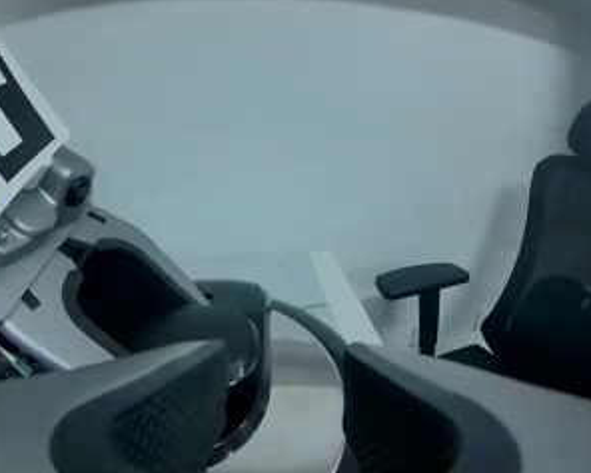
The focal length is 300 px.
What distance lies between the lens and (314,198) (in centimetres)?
72.0

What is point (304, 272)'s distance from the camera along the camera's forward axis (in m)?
0.606

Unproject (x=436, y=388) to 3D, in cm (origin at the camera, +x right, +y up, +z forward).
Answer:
(3.8, -4.2, 7.5)

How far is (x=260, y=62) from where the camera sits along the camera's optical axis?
57.7 cm

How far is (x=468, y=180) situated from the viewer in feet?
2.547

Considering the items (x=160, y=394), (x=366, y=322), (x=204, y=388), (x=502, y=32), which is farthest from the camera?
(x=502, y=32)

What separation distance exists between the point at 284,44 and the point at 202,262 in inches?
20.53

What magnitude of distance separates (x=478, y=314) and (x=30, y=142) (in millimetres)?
1235

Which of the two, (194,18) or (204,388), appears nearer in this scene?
(204,388)

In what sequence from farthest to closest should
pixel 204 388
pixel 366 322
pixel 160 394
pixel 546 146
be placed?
pixel 546 146
pixel 366 322
pixel 204 388
pixel 160 394

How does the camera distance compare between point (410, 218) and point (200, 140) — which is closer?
point (200, 140)

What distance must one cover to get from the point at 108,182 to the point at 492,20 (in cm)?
107.0

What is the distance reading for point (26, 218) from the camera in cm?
9.9

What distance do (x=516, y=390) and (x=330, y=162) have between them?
26.03 inches

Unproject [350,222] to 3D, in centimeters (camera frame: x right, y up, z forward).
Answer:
(14.0, 3.4, 76.1)

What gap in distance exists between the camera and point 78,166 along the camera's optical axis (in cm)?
12.0

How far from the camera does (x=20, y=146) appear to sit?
0.296 feet

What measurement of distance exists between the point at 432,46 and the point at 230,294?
0.743m

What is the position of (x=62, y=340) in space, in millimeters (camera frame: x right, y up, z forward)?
(-89, -43, 99)

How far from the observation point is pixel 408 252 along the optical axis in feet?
2.725

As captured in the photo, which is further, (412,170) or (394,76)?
(412,170)

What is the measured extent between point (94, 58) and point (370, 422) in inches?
29.99

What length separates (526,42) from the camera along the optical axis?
63.8 cm
